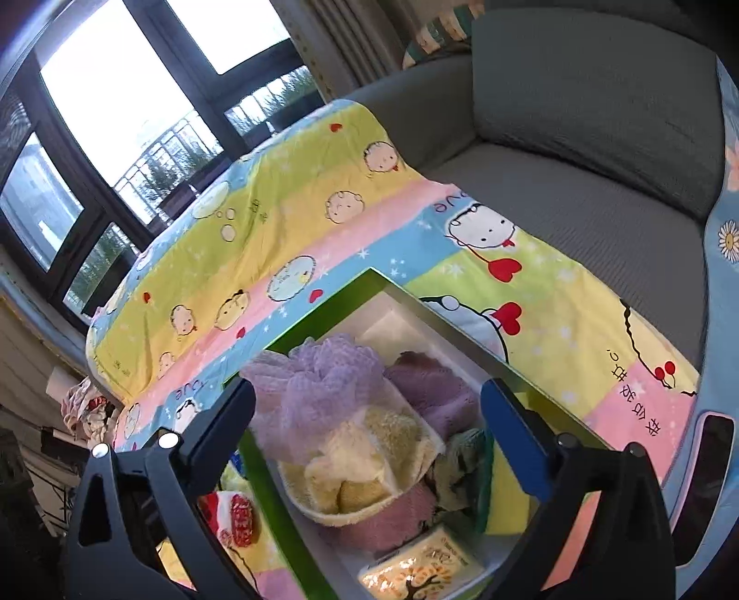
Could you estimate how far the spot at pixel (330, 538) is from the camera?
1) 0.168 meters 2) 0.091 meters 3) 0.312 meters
1) 0.168 meters
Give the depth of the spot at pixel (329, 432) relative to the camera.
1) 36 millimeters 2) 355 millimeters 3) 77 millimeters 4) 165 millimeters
4) 165 millimeters
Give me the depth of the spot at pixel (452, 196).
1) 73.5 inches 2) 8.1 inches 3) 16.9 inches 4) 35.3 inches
3) 16.9 inches
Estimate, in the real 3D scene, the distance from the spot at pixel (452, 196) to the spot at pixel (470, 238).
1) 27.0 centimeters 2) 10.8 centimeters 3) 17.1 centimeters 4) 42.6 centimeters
2) 10.8 centimeters
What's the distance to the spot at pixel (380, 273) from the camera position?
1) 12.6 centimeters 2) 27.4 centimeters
2) 27.4 centimeters
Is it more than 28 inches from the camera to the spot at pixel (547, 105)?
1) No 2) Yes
1) No
